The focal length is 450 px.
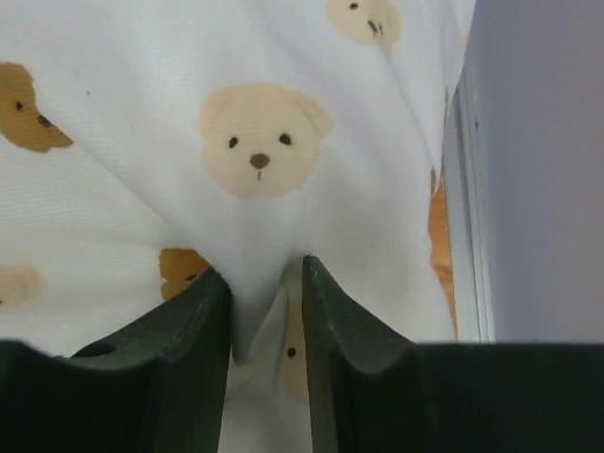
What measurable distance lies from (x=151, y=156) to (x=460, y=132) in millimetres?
448

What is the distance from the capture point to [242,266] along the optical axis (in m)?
0.126

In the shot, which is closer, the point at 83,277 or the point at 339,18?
the point at 83,277

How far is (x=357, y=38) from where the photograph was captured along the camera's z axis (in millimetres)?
150

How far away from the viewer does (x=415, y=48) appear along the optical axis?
17.6cm

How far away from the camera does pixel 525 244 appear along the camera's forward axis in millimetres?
492

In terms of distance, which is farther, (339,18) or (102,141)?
(339,18)

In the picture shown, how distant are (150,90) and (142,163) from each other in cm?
2.1

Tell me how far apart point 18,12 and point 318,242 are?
107mm

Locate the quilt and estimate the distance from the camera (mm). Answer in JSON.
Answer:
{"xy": [257, 60], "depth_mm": 132}

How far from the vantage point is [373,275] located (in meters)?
0.149

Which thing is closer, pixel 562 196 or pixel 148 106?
pixel 148 106

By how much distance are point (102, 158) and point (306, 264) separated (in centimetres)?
6.4

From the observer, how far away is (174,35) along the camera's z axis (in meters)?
0.125

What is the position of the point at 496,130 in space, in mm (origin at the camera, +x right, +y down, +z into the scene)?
(222, -110, 516)

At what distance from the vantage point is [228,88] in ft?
0.419

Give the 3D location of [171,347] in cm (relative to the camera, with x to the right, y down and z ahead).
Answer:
(-2.3, 2.1, 7.8)

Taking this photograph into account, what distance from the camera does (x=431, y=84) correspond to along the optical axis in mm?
180

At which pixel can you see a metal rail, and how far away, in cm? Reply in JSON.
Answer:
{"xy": [460, 200], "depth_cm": 48.8}
